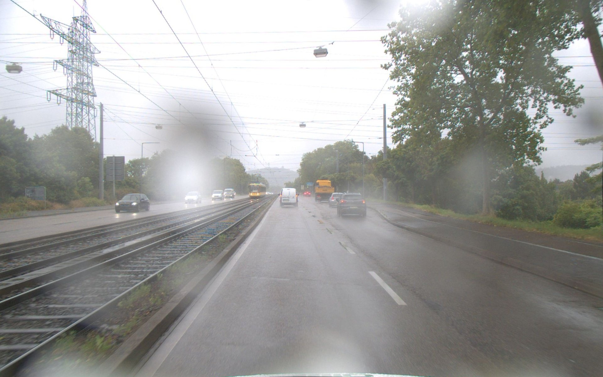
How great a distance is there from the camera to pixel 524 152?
2442 centimetres

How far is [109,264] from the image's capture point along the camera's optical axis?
40.0ft

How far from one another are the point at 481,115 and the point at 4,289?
23.0 m

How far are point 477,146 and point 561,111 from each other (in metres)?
4.81

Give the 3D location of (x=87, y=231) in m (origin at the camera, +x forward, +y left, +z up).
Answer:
(22.58, 9.77, -1.94)

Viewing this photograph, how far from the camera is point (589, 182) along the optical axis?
37.2m

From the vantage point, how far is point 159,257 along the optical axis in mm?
13988

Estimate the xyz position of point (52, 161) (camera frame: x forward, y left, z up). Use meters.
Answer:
(55.11, 27.64, 2.44)

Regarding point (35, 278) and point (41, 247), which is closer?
point (35, 278)

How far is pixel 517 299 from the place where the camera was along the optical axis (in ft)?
24.8

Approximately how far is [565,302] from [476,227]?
1335 centimetres

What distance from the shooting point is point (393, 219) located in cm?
2932

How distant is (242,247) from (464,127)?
44.4 ft

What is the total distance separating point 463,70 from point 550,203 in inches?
1557

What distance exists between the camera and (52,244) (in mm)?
16503

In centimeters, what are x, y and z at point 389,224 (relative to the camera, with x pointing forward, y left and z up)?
(2685, -439, -197)

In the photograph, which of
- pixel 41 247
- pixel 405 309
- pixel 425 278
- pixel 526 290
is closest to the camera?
pixel 405 309

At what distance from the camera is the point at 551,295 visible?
795cm

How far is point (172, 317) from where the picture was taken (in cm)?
609

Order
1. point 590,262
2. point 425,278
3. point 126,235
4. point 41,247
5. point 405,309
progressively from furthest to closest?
point 126,235 → point 41,247 → point 590,262 → point 425,278 → point 405,309

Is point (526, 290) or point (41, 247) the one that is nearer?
point (526, 290)

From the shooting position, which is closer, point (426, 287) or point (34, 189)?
point (426, 287)

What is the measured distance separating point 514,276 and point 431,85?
13.9 m
